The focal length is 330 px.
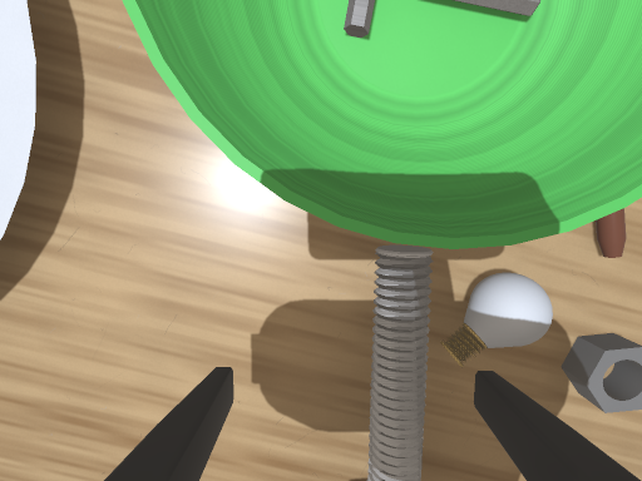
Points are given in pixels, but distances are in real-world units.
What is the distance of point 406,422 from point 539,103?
0.121 metres

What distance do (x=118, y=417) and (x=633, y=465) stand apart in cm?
22.7

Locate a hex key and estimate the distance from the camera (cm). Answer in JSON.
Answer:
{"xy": [365, 8], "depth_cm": 11.1}

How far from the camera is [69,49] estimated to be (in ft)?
0.405

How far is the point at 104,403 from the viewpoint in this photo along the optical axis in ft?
0.461

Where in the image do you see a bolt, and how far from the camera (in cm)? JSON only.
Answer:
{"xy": [399, 362], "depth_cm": 11.1}

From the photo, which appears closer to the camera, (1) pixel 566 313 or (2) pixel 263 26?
(2) pixel 263 26

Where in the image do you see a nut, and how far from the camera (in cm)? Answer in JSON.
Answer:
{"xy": [593, 365], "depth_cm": 12.6}

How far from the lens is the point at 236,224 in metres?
0.132

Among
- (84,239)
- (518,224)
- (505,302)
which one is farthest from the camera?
(84,239)

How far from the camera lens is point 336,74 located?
12.1cm

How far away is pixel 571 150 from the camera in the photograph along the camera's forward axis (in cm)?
10.3

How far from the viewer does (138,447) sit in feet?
0.220

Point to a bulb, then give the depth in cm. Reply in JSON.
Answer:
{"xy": [502, 316], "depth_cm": 11.2}

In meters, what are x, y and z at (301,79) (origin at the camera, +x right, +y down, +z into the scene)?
(-0.007, -0.057, 0.117)

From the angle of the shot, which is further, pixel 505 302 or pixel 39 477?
pixel 39 477

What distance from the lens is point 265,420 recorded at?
0.465 feet

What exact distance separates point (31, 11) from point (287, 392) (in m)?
0.178

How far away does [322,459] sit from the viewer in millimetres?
144

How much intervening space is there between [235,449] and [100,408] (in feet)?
0.197

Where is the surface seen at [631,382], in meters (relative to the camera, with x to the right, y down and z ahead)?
(0.124, 0.057, 0.131)
